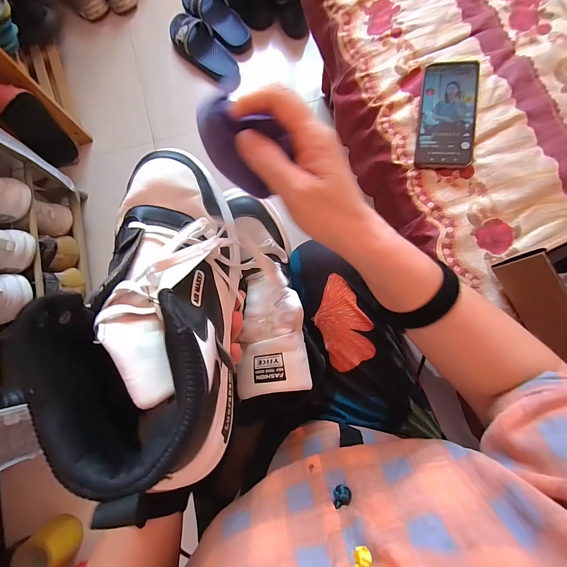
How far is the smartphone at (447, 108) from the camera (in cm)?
42.9
